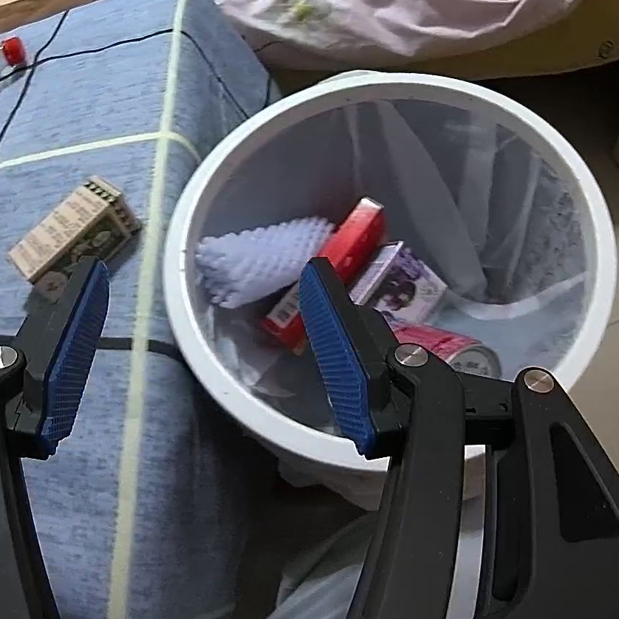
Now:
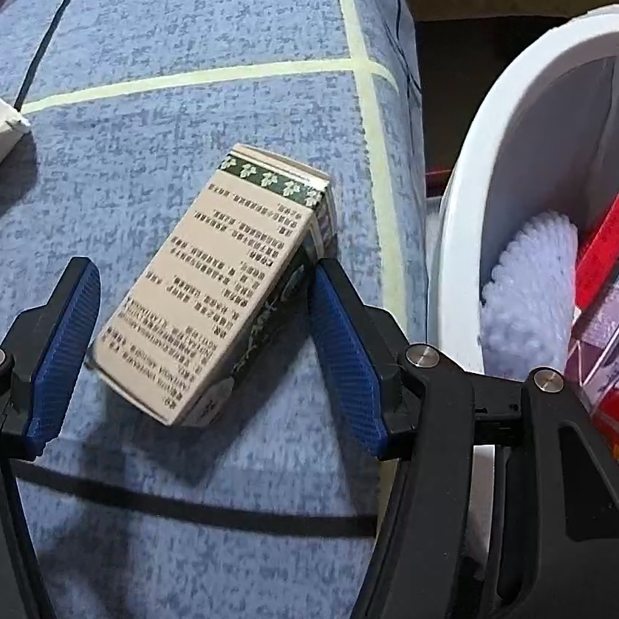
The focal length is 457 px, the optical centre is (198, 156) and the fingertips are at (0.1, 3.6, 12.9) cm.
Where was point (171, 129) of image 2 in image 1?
[63, 174]
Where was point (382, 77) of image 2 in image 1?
[176, 140]
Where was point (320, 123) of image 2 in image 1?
[133, 165]
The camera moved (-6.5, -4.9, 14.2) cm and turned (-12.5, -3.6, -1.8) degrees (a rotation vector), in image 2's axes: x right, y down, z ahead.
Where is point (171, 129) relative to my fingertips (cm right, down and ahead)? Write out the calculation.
Same point in image 1: (63, 174)
Lens distortion: too large to triangulate
Depth ≈ 17.1 cm
Right of the camera = (x - centre x) × depth / focal length = (171 - 198) × 17.1 / 457 = -1.0 cm
Down from the camera = (y - centre y) × depth / focal length = (129 - 156) × 17.1 / 457 = -1.0 cm
From the fingertips = (right, down, depth) - fingertips = (-1.0, -1.0, 17.1) - (0.1, 3.6, 12.9) = (-1.1, -4.6, 4.2) cm
Between the fingers? no
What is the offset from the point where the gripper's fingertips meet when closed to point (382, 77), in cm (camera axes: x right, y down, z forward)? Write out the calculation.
Same point in image 1: (176, 140)
Lens distortion: too large to triangulate
Depth ≈ 16.1 cm
Right of the camera ≈ 7.0 cm
Down from the camera ≈ -3.0 cm
From the fingertips = (right, down, depth) - fingertips = (7.0, -3.0, 16.1) - (0.1, 3.6, 12.9) = (6.9, -6.6, 3.2) cm
Between the fingers? no
